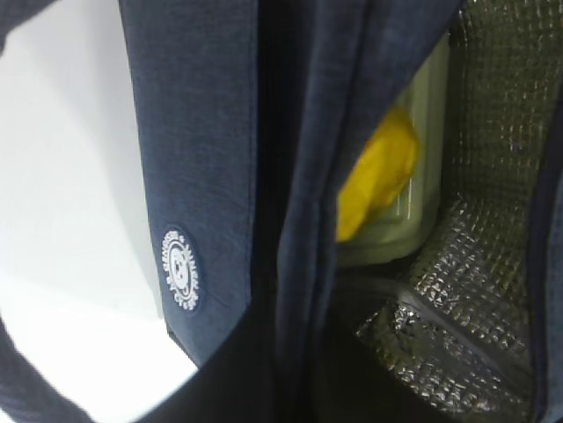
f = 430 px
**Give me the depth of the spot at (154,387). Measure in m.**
0.267 m.

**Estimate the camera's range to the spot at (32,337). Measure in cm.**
23.1 cm.

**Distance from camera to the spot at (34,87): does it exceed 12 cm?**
Yes.

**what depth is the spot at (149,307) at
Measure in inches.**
10.0 in.

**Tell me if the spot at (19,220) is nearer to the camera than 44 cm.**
Yes.

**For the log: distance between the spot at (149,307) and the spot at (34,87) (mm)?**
131 mm.

